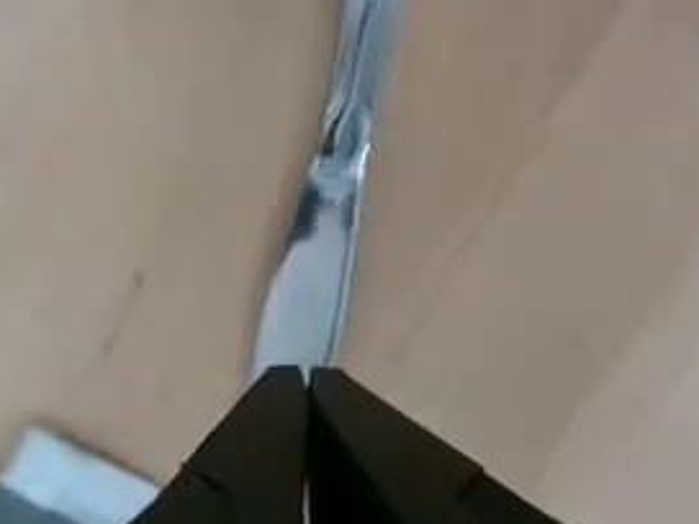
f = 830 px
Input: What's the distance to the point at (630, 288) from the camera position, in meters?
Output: It's 0.213 meters away.
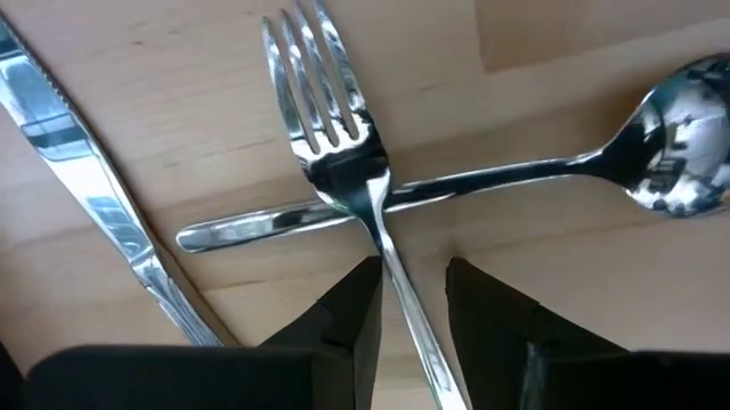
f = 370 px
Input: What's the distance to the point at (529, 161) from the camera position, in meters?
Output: It's 0.095 meters away.
